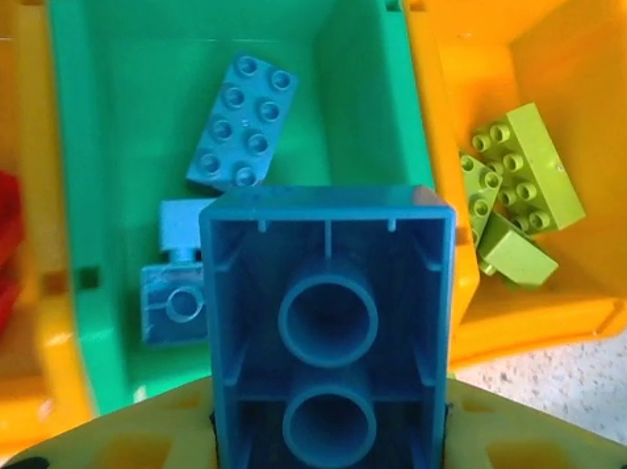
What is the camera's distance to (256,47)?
0.249 meters

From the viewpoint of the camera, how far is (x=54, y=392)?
161mm

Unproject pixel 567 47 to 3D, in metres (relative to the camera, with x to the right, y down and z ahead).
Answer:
(0.131, -0.096, 0.256)

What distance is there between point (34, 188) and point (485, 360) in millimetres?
189

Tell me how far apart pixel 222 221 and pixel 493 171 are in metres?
0.223

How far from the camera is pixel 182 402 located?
0.261 ft

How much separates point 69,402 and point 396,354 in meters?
0.129

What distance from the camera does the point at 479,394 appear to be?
0.265ft

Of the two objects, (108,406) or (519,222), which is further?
(519,222)

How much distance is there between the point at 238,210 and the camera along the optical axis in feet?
0.213

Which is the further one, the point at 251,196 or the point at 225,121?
the point at 225,121

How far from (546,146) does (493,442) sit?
21.7 centimetres

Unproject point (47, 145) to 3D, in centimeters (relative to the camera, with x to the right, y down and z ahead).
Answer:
(-7.8, -2.6, 15.1)

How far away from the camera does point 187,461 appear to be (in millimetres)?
63

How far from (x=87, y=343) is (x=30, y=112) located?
7.0 centimetres

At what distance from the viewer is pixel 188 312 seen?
0.204 m

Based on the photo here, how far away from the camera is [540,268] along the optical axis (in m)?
0.240

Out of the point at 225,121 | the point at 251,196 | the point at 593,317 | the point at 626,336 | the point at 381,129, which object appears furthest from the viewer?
the point at 626,336

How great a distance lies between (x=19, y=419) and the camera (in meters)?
0.172

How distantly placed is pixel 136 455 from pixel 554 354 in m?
0.260

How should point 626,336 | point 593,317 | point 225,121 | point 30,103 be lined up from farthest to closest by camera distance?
point 626,336 → point 593,317 → point 225,121 → point 30,103

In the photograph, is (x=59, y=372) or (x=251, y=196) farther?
(x=59, y=372)

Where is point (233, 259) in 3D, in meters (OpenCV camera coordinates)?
(-0.011, 0.003, 0.070)
